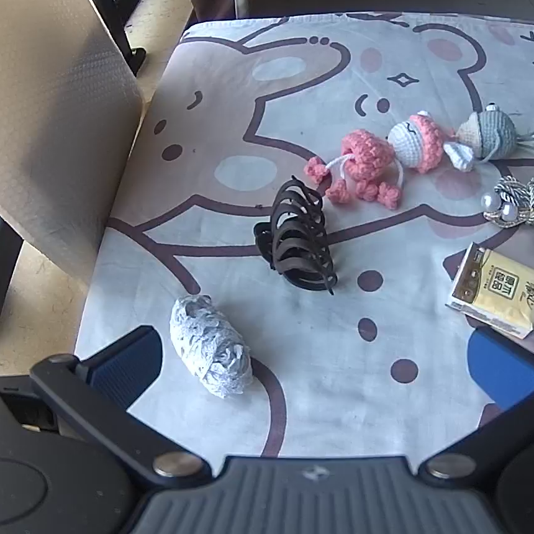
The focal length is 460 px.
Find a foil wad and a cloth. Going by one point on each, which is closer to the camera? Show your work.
Foil wad: pixel (209, 353), depth ≈ 31.0 cm
Cloth: pixel (333, 328), depth ≈ 35.4 cm
Depths: 31.0 < 35.4
Closer: foil wad
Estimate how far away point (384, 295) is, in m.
0.367
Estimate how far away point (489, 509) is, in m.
0.050
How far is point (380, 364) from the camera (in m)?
0.335
